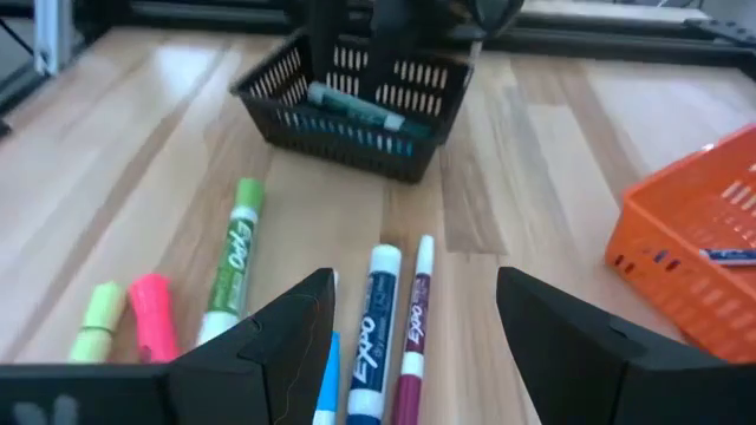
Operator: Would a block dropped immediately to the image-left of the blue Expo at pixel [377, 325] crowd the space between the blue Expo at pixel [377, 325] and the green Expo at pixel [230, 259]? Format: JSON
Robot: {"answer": "yes"}
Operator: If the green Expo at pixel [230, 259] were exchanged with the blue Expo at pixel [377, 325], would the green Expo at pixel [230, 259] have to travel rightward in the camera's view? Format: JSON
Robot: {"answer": "yes"}
